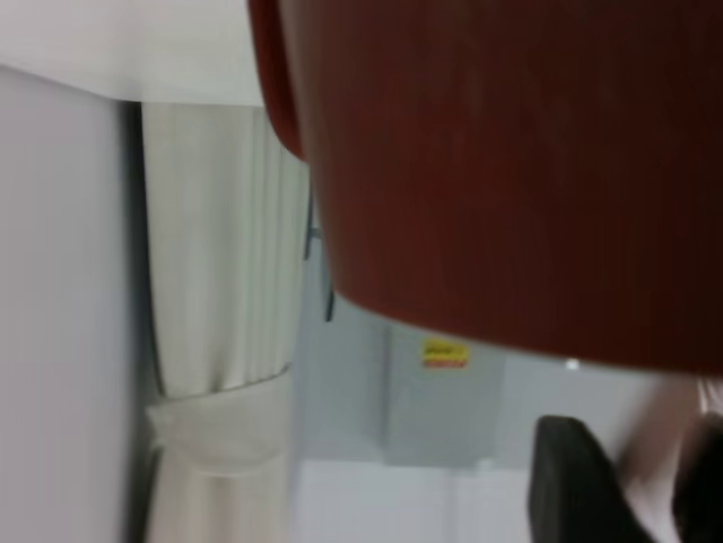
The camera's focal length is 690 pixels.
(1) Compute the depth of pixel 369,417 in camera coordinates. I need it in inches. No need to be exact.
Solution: 132in.
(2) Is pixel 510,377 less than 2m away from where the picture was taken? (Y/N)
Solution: N.
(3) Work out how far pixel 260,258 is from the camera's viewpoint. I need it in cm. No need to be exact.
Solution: 77cm.
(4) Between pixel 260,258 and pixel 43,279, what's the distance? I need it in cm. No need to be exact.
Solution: 25cm.
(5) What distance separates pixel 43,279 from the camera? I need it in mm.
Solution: 585mm.
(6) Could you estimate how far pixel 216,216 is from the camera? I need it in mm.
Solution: 742mm.
